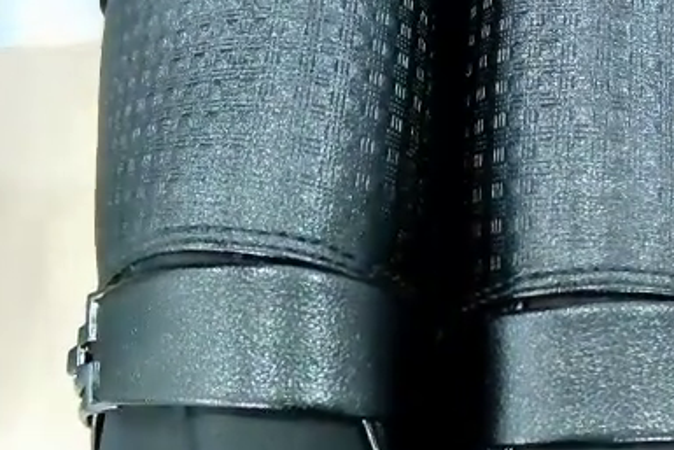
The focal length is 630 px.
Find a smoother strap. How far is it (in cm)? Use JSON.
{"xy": [228, 337], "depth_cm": 9.9}
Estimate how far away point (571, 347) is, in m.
0.10
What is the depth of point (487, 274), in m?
0.11
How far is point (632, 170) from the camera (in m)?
0.10
